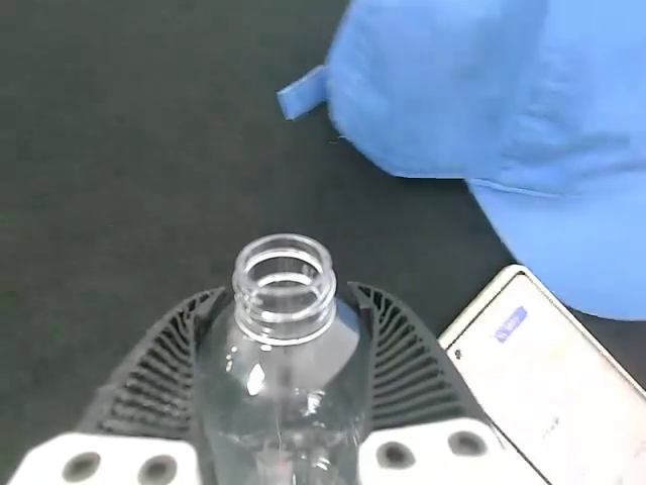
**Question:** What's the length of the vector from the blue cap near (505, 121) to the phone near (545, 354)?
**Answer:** approximately 120 mm

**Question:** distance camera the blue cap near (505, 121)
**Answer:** approximately 213 mm

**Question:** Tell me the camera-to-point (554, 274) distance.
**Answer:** approximately 250 mm

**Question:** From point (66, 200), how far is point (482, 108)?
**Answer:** approximately 207 mm

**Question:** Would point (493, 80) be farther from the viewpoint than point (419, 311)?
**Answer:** no

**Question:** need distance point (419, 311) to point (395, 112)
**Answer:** approximately 103 mm

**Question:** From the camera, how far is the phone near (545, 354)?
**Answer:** approximately 237 mm

